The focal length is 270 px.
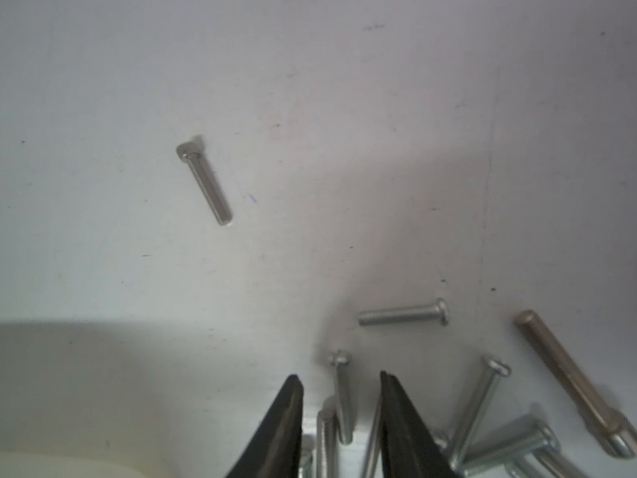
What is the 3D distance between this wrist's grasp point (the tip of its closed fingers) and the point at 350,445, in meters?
0.029

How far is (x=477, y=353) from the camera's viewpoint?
9.7cm

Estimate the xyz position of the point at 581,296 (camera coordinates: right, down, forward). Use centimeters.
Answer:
(9.4, 1.9, 9.0)

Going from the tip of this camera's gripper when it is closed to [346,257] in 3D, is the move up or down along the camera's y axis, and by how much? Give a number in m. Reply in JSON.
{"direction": "up", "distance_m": 0.044}

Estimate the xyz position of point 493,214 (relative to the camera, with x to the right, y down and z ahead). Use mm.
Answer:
(65, -9, 96)

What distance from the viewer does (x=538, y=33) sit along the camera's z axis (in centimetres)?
9.3

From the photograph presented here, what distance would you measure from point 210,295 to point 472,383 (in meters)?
0.110

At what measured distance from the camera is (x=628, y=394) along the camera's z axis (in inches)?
3.42

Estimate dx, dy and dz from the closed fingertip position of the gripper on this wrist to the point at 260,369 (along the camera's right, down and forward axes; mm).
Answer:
(-30, 0, 19)

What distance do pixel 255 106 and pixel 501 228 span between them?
0.108 metres

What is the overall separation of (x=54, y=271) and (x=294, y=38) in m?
0.150

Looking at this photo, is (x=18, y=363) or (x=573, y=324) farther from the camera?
(x=18, y=363)

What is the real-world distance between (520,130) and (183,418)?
0.576 feet

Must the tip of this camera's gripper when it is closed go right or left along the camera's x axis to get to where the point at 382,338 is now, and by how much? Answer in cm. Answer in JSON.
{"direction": "right", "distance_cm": 1.9}

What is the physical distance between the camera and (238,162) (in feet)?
0.383

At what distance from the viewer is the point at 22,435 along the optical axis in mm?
139

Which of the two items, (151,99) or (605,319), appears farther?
(151,99)

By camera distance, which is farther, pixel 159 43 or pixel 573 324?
pixel 159 43

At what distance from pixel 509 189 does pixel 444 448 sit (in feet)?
0.310

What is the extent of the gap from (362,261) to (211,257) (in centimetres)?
6.5

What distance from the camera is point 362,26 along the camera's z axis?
0.349 feet

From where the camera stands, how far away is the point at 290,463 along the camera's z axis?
0.086 m

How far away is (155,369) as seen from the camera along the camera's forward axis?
0.124m

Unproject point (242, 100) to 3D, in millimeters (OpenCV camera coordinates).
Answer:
(-32, -55, 117)

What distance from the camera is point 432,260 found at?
10.0 centimetres
